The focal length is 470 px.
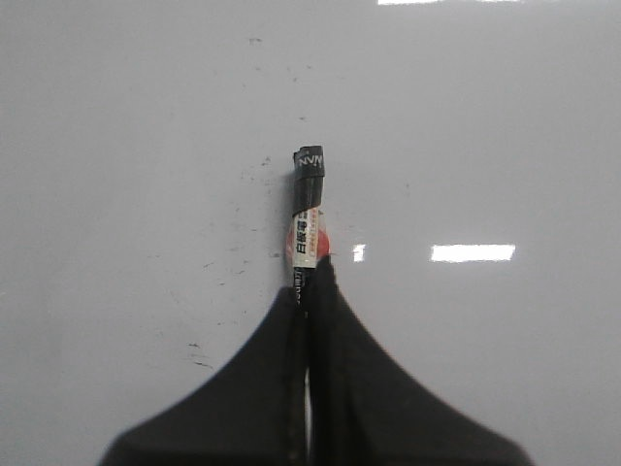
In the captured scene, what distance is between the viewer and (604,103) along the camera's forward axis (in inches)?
13.52

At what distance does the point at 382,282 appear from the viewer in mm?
327

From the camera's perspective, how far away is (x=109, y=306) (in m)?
0.33

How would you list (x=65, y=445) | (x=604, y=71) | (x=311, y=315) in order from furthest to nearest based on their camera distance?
1. (x=604, y=71)
2. (x=65, y=445)
3. (x=311, y=315)

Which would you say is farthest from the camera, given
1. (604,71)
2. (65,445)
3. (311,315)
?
(604,71)

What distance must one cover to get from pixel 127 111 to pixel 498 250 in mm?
282

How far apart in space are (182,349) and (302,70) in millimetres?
215

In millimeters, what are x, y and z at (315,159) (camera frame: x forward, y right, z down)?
(314, 3, -34)

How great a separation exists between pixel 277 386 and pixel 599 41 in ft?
1.26

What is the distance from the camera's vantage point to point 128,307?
1.077 feet

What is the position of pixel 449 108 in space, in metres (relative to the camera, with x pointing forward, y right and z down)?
(0.347, 0.100, -0.075)

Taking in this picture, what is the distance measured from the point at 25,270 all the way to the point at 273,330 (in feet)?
0.99

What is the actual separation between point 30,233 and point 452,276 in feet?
0.97

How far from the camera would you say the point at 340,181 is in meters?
0.34

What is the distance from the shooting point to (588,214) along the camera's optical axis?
1.082ft

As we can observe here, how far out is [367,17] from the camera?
1.179 ft

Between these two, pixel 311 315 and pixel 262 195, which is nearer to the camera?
pixel 311 315

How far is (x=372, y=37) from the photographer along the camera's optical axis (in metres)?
0.36

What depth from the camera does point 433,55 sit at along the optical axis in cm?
35.4

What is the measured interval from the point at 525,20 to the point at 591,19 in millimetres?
49

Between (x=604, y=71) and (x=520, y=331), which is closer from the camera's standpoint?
(x=520, y=331)

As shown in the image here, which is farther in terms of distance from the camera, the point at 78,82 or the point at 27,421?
the point at 78,82

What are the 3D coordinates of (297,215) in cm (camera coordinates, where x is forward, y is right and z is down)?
(31.4, -0.9, 0.2)
